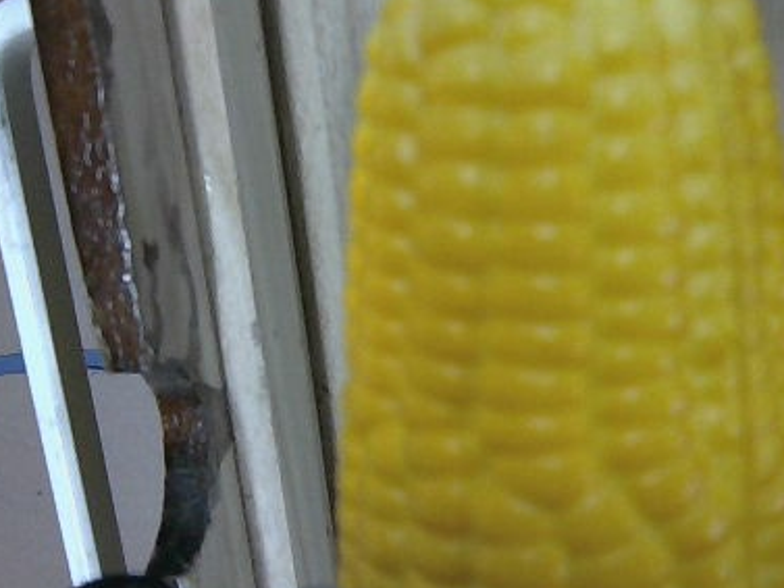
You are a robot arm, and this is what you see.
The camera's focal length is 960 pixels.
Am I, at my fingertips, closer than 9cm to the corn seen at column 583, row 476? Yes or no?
Yes.

